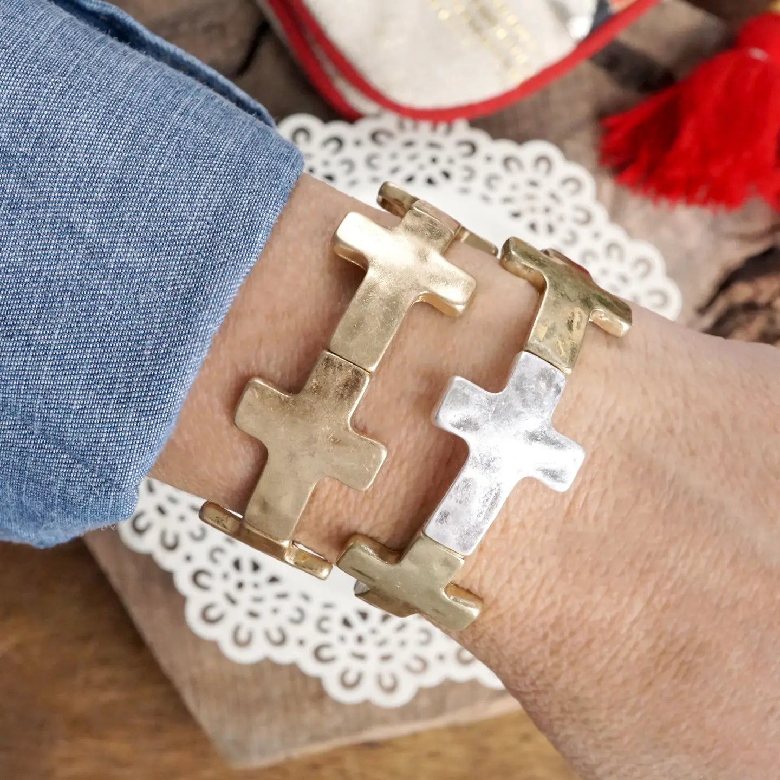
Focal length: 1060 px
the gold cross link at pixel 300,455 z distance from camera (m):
0.154
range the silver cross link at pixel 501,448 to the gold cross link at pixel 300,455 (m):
0.029
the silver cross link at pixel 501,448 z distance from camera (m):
0.152
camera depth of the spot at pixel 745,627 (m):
0.169
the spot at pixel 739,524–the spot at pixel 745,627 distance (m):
0.016
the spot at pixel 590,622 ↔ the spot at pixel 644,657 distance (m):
0.010
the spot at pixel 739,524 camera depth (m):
0.170
